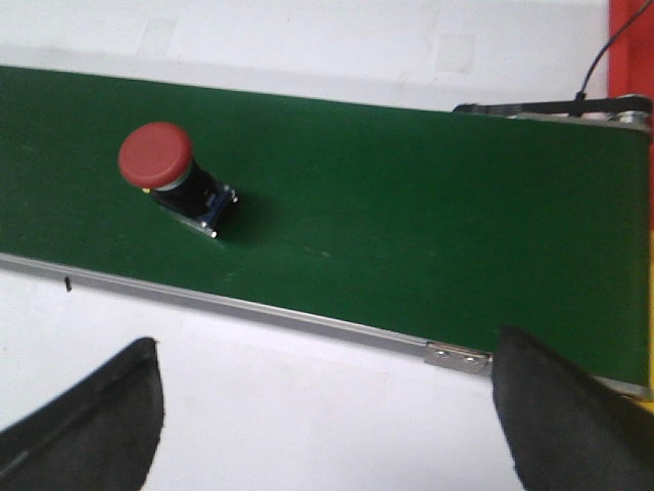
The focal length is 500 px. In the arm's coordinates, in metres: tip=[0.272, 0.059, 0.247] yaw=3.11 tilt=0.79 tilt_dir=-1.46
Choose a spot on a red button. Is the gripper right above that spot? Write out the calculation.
Red button: pixel (155, 155)
Going straight down, the gripper lands at: (388, 428)
Offset right in the image ≈ -0.095 m
Offset up in the image ≈ 0.114 m
Image right, in the arm's axes = (cos(yaw), sin(yaw)) = (cos(3.11), sin(3.11)) = (-1.000, 0.032)
Image up, in the arm's axes = (-sin(yaw), cos(yaw)) = (-0.032, -1.000)
Move = offset right × image right + offset up × image up = -0.095 × (-1.000, 0.032) + 0.114 × (-0.032, -1.000) = (0.091, -0.117) m
New position = tip + move = (0.272, 0.059) + (0.091, -0.117) = (0.363, -0.058) m
Length of the move = √(0.091² + (-0.117)²) = 0.148 m
Lined up (within 0.02 m)? 0.148 ≥ 0.02, so no
